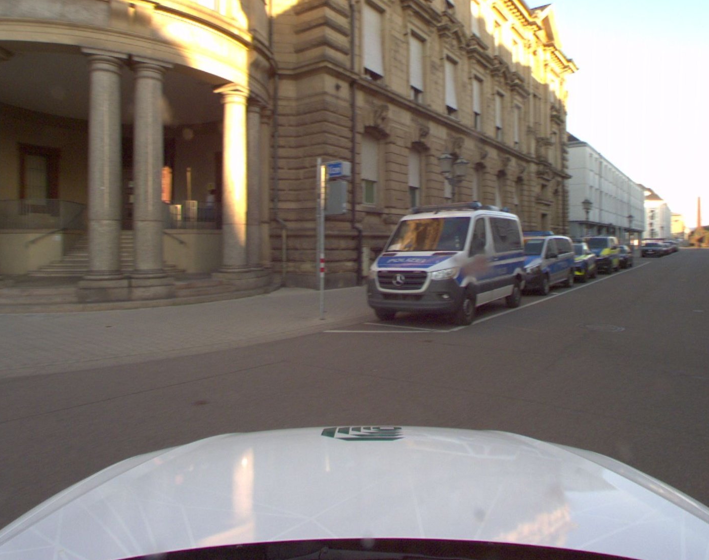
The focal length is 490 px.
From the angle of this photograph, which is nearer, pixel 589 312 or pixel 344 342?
pixel 344 342

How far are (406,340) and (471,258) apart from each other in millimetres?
2594

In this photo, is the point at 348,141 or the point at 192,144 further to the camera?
the point at 192,144

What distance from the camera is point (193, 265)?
16714 millimetres

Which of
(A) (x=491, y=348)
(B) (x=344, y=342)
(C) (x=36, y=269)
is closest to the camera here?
(A) (x=491, y=348)

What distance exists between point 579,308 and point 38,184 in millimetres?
19220

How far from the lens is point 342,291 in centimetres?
1568

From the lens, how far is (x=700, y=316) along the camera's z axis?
1037 cm

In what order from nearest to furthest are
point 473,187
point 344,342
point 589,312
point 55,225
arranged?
point 344,342 → point 589,312 → point 55,225 → point 473,187

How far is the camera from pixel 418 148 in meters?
22.1

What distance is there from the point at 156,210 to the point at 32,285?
3.72m

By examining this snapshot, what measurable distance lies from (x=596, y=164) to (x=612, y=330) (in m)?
50.9

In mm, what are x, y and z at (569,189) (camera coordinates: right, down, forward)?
(19208, -8011, 43243)

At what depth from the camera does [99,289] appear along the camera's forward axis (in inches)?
443

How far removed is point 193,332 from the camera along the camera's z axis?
8934 millimetres

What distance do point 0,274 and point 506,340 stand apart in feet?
37.2

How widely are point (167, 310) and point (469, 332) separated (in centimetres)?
677

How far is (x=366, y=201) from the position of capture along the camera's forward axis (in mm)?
19492

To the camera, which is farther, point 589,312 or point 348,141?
point 348,141

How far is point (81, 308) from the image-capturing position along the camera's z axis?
35.8ft

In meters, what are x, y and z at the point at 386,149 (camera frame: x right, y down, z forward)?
(1.29, -5.23, 19.56)

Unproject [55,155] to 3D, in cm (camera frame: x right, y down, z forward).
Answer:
(-1150, -473, 1858)

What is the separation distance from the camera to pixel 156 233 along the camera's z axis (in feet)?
39.1
